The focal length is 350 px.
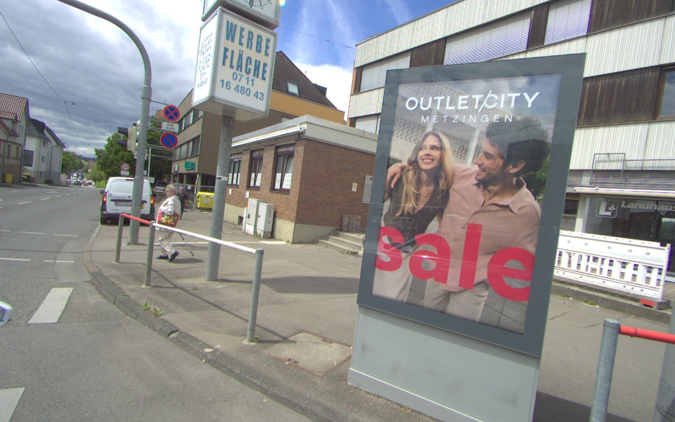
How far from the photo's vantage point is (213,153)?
93.6ft

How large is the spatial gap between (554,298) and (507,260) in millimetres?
359

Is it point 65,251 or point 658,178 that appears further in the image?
point 658,178

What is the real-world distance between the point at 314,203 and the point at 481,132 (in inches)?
387

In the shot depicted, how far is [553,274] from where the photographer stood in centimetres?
227

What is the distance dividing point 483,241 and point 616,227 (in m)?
14.9

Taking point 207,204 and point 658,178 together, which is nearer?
point 658,178

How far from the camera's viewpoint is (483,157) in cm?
254

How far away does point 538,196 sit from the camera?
7.67ft

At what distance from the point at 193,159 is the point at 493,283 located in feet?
103

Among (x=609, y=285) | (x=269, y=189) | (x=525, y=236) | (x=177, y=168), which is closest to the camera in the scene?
(x=525, y=236)

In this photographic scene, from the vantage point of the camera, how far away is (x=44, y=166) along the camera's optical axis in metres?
74.3

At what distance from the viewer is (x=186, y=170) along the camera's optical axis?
32.4m

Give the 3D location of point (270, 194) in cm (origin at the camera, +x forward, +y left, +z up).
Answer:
(1410, 278, 99)

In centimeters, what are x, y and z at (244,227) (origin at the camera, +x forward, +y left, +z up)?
(1522, 415, -30)

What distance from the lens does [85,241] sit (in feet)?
30.8

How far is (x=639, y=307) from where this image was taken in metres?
6.13

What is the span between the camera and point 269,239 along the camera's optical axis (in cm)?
1307

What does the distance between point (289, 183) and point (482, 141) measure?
11.0 metres

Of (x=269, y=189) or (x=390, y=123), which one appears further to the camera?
(x=269, y=189)

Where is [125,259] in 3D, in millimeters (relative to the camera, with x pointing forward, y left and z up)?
(7335, 4514, -787)

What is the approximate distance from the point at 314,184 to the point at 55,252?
726 centimetres

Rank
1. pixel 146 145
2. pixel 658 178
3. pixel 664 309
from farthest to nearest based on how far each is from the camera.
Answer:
pixel 658 178 > pixel 146 145 > pixel 664 309
